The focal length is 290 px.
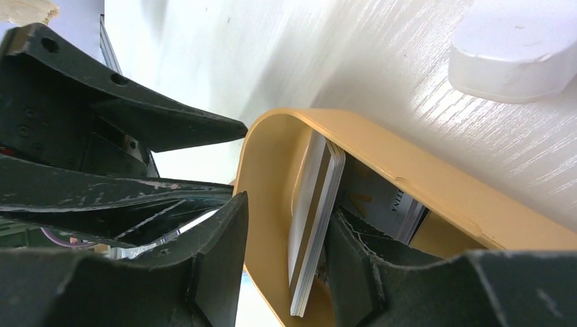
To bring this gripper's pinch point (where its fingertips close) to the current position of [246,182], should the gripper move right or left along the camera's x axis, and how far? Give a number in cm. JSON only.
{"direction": "left", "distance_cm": 2.0}

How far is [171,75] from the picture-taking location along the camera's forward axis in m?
0.347

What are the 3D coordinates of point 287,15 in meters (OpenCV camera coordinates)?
(0.000, -0.091, 0.178)

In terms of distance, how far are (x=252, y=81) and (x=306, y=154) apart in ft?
0.284

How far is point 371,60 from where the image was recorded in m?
0.137

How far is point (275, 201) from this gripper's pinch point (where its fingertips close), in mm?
29

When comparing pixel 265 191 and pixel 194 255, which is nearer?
pixel 194 255

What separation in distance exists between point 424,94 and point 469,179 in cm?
4.0

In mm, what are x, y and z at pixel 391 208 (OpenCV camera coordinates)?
(46, 20, 130)

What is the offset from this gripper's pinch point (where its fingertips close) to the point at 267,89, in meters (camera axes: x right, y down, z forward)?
(-0.012, -0.069, 0.054)

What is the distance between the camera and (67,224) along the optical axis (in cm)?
14.2

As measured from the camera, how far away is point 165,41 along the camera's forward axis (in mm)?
349

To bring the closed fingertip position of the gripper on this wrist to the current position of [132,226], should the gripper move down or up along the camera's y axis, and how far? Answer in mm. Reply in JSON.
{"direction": "down", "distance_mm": 19}

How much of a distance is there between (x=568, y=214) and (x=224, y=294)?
108 millimetres

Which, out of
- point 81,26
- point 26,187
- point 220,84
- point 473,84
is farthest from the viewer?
point 81,26

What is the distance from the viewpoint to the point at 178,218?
183mm

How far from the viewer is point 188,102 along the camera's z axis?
0.317 m

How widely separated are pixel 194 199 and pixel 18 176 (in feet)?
0.255

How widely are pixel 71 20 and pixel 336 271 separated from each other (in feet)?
2.601

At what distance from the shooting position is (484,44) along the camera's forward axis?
3.10 inches

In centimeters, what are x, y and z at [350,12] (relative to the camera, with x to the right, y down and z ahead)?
(3.1, -7.4, 14.3)

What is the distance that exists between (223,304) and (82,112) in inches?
5.74

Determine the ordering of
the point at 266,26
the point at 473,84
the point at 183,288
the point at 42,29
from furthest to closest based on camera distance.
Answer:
the point at 266,26 > the point at 42,29 > the point at 473,84 > the point at 183,288

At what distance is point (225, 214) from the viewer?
110 millimetres

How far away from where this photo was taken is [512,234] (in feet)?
0.245

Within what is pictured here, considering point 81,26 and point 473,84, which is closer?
point 473,84

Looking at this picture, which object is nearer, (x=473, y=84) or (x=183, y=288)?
(x=183, y=288)
